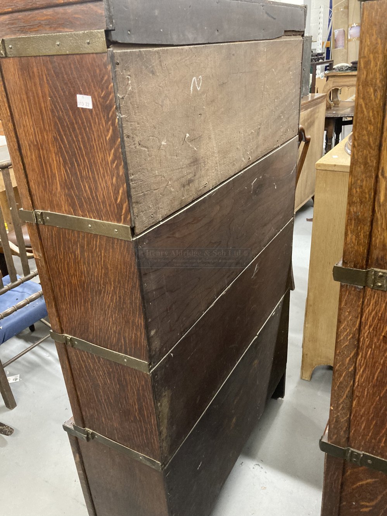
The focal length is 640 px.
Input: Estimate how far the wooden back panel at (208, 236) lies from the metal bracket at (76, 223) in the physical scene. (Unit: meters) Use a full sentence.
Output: distance from the metal bracket at (76, 223) to the wooden back panel at (208, 236) is roughly 0.330 meters
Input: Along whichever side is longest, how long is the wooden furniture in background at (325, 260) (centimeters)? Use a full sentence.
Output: The longest measurement of the wooden furniture in background at (325, 260) is around 81.5 centimeters.
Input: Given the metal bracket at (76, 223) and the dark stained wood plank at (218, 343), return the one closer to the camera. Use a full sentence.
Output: Of the metal bracket at (76, 223) and the dark stained wood plank at (218, 343), the camera is closer to the metal bracket.
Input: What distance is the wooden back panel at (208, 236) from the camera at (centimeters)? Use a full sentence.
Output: The range from the camera to the wooden back panel at (208, 236) is 148.0 centimeters.
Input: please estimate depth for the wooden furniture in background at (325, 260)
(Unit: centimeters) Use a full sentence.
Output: The camera is separated from the wooden furniture in background at (325, 260) by 218.4 centimeters.
